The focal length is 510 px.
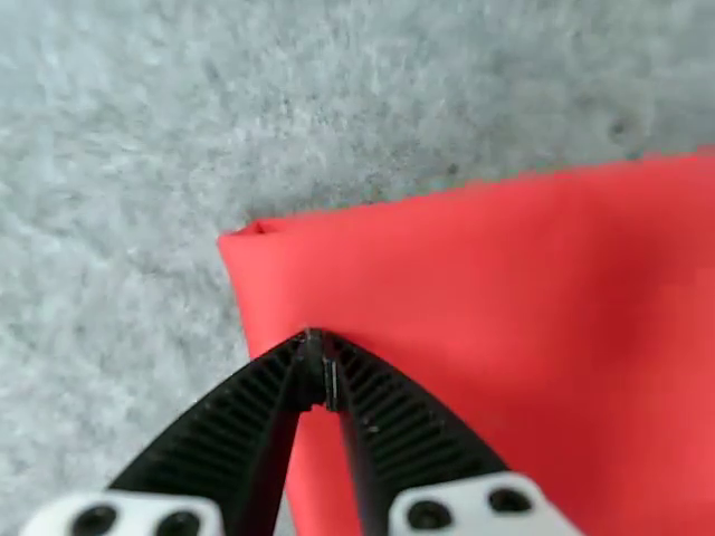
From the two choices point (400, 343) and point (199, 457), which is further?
point (400, 343)

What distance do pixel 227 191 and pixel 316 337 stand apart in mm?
47

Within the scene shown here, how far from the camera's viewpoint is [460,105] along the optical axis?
5.27 inches

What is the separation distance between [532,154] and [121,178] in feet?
0.36

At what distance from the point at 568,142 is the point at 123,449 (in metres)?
0.16

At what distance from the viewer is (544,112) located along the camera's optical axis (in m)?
0.14

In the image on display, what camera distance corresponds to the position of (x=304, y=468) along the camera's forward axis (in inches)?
5.52

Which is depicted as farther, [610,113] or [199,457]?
[610,113]

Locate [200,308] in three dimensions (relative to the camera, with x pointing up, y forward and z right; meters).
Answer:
(-0.014, 0.147, -0.041)

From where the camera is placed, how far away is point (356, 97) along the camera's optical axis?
133 mm

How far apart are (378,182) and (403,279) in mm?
27

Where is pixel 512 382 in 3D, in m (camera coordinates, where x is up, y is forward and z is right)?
(-0.034, 0.143, 0.047)

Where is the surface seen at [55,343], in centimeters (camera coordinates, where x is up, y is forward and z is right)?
(-2.4, 14.9, -8.4)

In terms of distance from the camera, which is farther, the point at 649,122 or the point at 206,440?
the point at 649,122

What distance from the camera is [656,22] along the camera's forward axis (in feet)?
0.43

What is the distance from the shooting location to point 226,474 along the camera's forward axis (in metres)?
0.08

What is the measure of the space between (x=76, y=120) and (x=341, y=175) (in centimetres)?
7.0

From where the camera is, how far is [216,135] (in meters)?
0.13

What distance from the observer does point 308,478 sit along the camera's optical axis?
0.462 feet

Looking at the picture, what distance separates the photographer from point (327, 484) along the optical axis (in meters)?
0.14

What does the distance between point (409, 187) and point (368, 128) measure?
0.063 ft
